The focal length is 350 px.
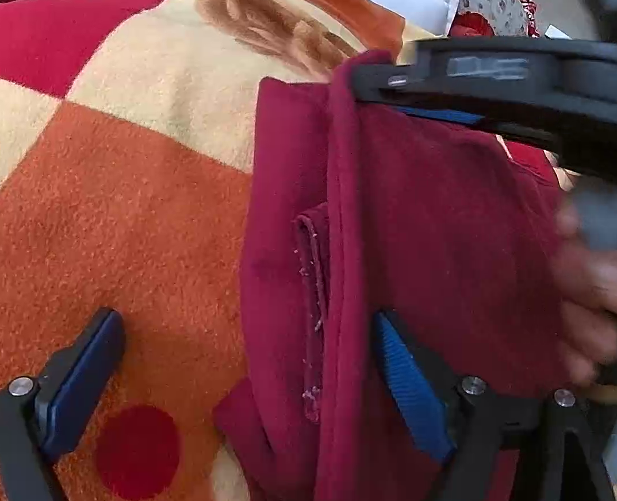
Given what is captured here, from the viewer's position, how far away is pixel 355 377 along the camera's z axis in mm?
93

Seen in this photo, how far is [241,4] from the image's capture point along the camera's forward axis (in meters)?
0.214

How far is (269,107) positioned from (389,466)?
144mm

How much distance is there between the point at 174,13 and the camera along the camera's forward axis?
0.174 m

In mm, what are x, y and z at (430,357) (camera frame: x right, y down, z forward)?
(35, 30, 92)

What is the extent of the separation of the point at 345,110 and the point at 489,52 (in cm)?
6.7

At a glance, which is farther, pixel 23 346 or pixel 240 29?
pixel 240 29

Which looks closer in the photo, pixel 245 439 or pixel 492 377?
pixel 245 439

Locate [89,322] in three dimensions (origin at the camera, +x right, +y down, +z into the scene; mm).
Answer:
(-65, 24, 92)

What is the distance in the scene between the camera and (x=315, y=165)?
5.19 inches

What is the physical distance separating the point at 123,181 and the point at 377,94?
0.113m

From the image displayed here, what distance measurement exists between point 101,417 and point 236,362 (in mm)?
51

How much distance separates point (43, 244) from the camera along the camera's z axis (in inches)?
3.85

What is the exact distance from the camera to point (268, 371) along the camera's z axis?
4.20 inches

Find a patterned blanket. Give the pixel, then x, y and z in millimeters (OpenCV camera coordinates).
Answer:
[66,184], at (-91, -24, 109)

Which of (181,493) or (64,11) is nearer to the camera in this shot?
(181,493)

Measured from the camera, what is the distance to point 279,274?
11.9 cm

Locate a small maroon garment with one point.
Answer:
(411, 241)

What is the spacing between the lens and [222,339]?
12.1 centimetres
